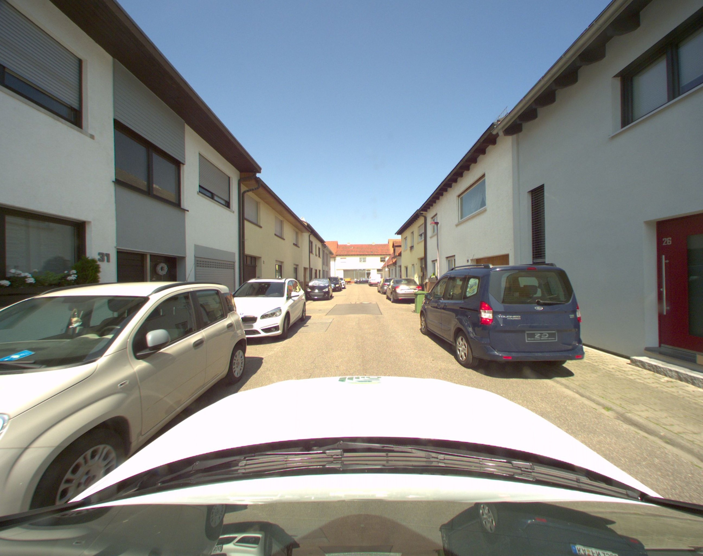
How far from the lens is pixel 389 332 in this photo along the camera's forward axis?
23.4 ft

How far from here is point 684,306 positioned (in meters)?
4.09

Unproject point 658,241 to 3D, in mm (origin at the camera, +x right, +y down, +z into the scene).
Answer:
(5049, -574, 4402)

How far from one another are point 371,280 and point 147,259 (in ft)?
115

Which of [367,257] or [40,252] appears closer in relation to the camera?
[40,252]

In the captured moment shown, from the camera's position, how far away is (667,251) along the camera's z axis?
14.0 feet

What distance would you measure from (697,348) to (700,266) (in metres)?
1.19

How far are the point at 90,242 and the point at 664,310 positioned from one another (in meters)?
10.0

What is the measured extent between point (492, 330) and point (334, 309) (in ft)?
30.2

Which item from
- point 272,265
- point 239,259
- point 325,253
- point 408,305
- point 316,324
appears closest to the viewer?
point 316,324

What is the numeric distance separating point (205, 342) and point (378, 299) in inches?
579

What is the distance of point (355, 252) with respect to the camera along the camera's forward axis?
6016 centimetres

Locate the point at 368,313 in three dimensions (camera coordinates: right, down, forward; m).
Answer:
(0.48, 1.49, 10.79)

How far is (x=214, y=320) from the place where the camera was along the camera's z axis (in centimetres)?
345

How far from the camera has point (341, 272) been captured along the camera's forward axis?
5963 centimetres

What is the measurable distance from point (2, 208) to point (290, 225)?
15.8 metres

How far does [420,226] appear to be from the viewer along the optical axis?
20.7 metres

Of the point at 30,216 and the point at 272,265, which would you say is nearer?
the point at 30,216

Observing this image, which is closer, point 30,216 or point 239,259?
point 30,216

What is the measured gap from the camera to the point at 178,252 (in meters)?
7.04

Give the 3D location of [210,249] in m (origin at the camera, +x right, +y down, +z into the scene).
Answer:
(-4.79, -0.88, 8.63)

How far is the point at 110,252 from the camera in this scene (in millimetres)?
5124

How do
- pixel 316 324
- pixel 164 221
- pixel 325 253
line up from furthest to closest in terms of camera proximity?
pixel 325 253, pixel 316 324, pixel 164 221
